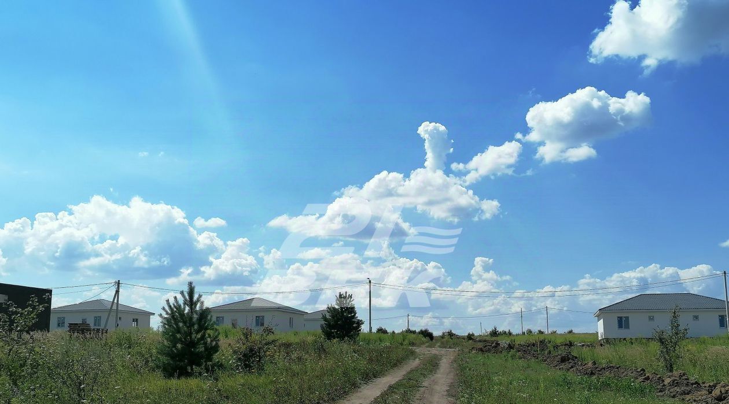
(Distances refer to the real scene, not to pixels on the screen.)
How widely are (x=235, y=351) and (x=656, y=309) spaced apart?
47.9 meters

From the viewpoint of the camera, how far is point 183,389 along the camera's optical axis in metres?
15.1

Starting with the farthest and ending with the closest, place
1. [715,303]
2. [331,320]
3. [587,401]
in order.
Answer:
1. [715,303]
2. [331,320]
3. [587,401]

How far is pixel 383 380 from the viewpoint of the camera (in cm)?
1925

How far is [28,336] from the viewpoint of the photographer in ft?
57.1

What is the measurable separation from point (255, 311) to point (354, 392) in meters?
48.4

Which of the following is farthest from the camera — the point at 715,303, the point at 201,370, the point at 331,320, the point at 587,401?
the point at 715,303

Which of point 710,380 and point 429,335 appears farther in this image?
point 429,335

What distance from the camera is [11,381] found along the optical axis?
1480cm

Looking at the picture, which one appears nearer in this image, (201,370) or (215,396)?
(215,396)

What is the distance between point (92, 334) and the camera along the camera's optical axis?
83.1ft

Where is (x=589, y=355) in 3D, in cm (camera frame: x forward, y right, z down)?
(2998, 1241, 844)

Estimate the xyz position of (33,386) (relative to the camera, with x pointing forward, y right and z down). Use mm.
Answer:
(13422, -8164, 4549)

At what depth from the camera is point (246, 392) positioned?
48.0ft

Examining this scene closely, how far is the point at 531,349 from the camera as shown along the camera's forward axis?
39.2m

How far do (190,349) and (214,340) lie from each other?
89 centimetres

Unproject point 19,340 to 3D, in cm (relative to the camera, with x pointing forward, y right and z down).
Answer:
(1716, -1087, 437)

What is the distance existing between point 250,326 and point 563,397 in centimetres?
4873

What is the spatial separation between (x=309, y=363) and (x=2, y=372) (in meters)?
9.16

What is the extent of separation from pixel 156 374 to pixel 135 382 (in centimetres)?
244

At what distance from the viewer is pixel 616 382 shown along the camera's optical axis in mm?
17391

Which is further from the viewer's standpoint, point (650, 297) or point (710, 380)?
point (650, 297)

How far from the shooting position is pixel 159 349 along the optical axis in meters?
19.2
